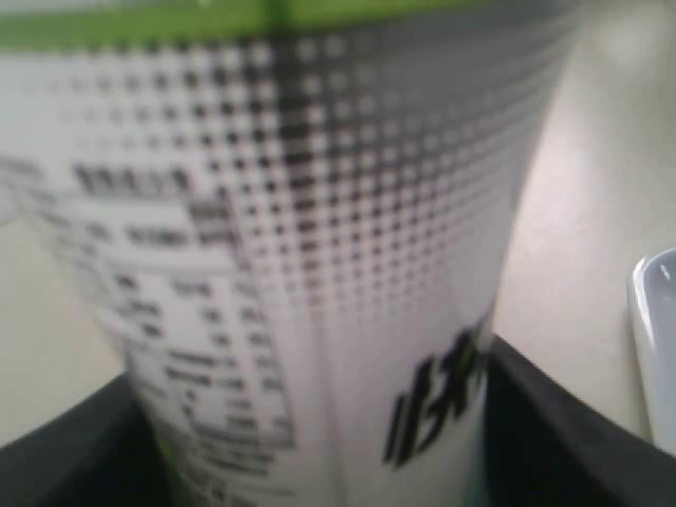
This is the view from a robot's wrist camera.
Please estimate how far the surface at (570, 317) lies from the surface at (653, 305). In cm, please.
2.6 centimeters.

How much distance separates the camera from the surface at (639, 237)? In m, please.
0.217 meters.

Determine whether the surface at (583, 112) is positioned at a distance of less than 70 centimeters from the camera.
Yes.

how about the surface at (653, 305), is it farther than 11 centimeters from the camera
Yes.

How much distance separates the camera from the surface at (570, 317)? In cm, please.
18.9 centimeters.

